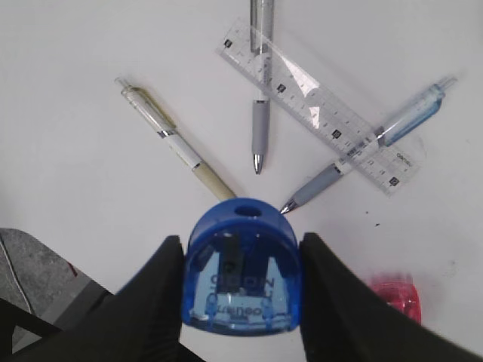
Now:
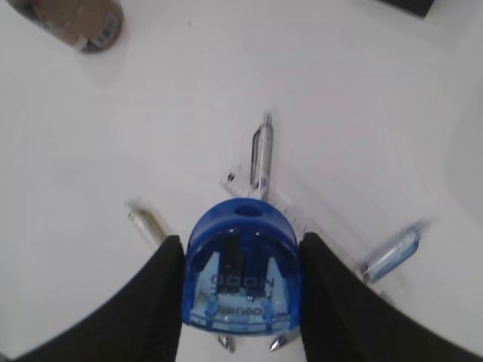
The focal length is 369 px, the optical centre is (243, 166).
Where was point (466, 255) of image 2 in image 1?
out of view
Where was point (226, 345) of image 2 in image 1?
hidden
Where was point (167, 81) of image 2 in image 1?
out of view
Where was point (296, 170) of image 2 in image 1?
[303, 28]
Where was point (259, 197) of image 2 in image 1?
[261, 66]
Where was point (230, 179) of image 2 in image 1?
[227, 46]
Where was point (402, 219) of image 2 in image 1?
[424, 76]
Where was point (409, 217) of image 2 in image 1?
[432, 73]
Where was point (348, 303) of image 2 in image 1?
on the gripper
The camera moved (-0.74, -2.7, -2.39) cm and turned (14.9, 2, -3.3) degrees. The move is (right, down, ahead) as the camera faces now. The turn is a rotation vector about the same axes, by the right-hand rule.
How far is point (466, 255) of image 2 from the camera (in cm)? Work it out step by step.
Match in image 1: out of view, so can't triangulate
Depth by eye ≈ 27.3 cm
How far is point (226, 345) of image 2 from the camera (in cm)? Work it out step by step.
Match in image 1: hidden, so can't triangulate
Depth by eye ≈ 29.5 cm
